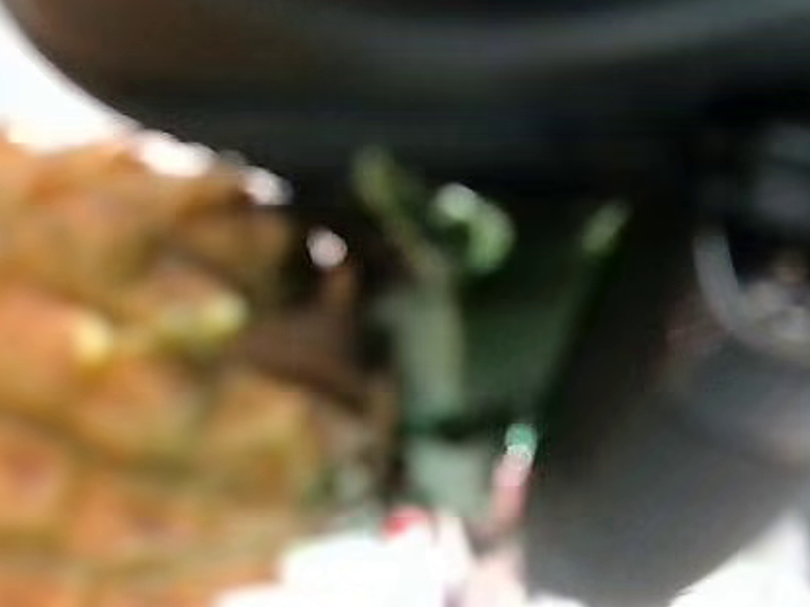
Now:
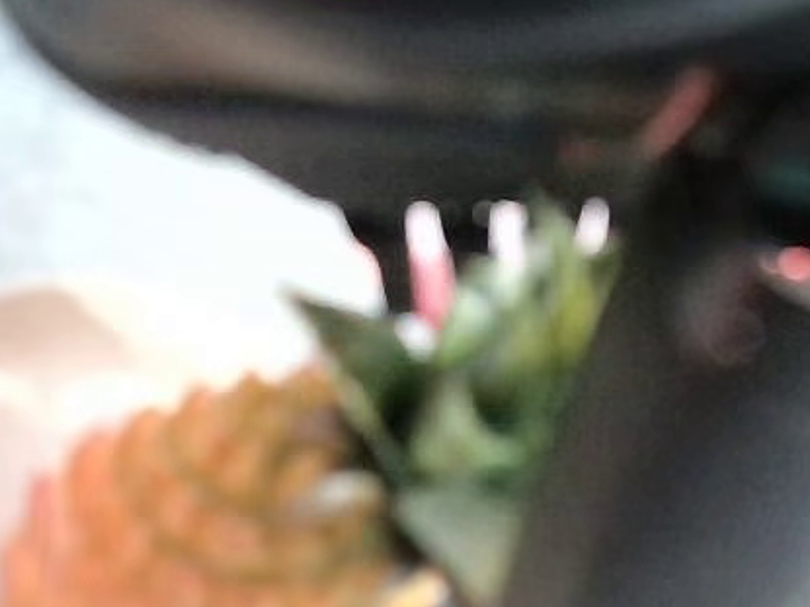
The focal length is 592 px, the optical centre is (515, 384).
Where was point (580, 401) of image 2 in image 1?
on the gripper
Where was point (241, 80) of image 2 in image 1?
on the gripper
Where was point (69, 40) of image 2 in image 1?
on the gripper
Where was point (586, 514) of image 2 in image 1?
on the gripper
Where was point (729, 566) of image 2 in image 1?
moved
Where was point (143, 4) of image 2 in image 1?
on the gripper
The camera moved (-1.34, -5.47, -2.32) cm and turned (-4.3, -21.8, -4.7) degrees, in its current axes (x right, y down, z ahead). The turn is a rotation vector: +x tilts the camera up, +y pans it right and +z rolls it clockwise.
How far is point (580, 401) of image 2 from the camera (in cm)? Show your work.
In image 1: it moves with the camera, so can't triangulate
Estimated depth ≈ 6.3 cm
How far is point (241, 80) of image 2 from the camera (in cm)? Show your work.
In image 1: it moves with the camera, so can't triangulate
Estimated depth ≈ 4.9 cm
